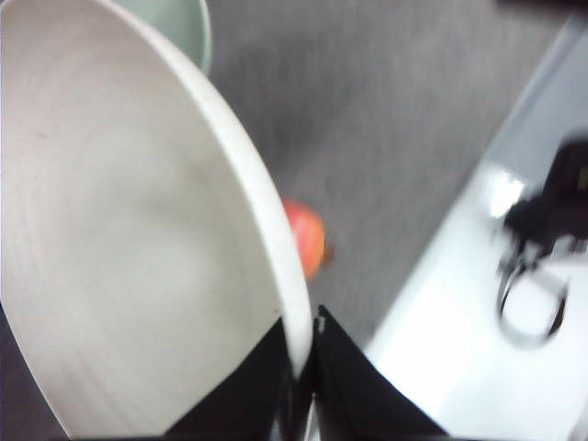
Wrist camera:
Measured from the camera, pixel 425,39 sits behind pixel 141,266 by 376 mm.
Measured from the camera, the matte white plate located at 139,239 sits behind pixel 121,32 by 39 mm.
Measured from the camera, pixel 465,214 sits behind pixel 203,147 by 341 mm.
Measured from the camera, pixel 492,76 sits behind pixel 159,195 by 389 mm.
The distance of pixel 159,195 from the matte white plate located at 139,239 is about 25 mm.
